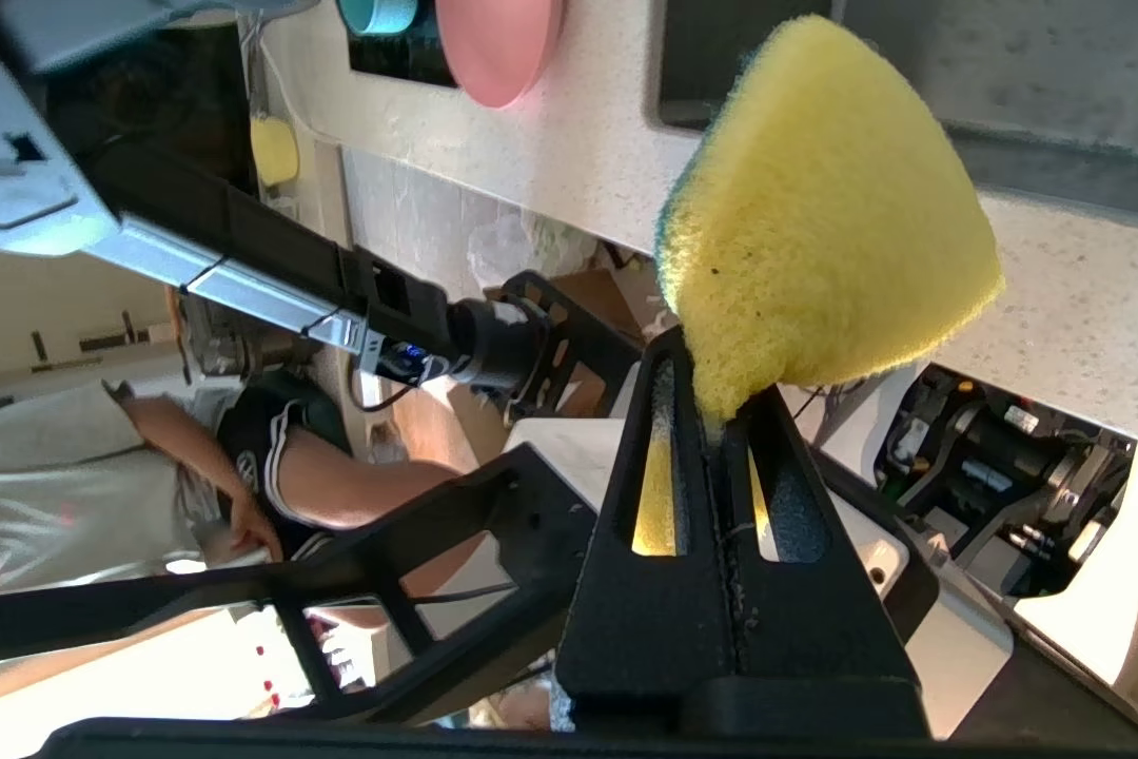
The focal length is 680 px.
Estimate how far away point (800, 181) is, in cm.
10.9
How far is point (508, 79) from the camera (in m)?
0.646
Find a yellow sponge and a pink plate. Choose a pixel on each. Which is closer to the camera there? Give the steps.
Yellow sponge: pixel (828, 265), depth ≈ 11.0 cm
Pink plate: pixel (501, 33), depth ≈ 63.8 cm
Compare the depths: 11.0 < 63.8
Closer: yellow sponge
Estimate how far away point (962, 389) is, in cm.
109.7
